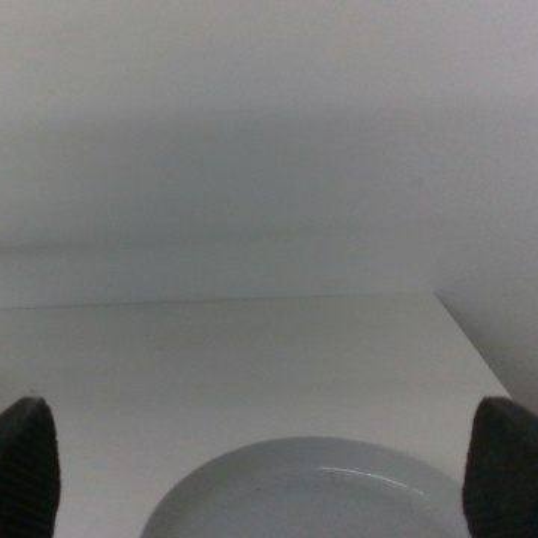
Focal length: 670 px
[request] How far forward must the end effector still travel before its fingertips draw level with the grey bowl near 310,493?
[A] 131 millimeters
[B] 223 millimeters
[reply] [B] 223 millimeters
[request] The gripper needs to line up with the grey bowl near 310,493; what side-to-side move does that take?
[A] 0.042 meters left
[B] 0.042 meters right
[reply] [B] 0.042 meters right
